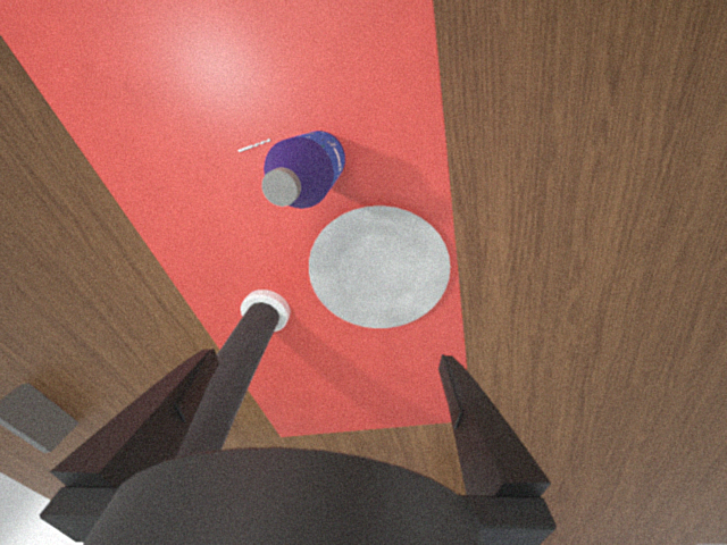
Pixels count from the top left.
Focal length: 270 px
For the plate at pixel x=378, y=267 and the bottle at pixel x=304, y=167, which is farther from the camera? the plate
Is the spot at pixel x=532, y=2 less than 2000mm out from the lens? yep
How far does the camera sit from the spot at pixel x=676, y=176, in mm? roughly 1092mm
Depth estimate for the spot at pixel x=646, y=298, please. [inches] roughly 54.3in
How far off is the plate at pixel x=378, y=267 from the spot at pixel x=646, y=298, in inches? roughly 66.0in
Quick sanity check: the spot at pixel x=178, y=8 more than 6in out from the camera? yep
